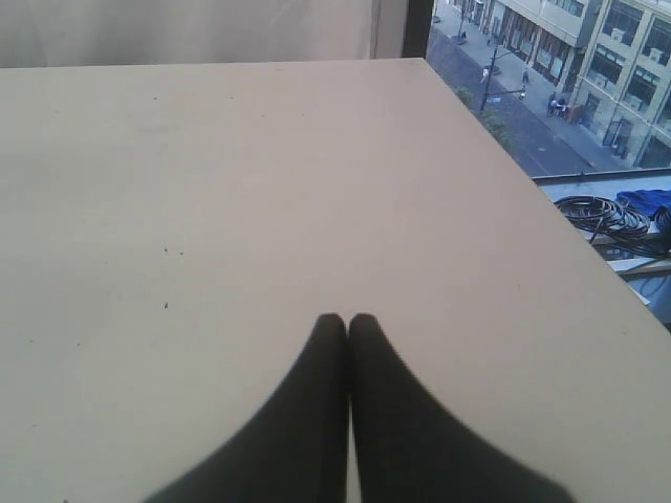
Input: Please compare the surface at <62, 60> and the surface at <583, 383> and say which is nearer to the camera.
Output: the surface at <583, 383>
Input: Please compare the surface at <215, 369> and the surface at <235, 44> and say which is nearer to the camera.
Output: the surface at <215, 369>
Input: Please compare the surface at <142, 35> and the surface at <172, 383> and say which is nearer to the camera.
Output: the surface at <172, 383>
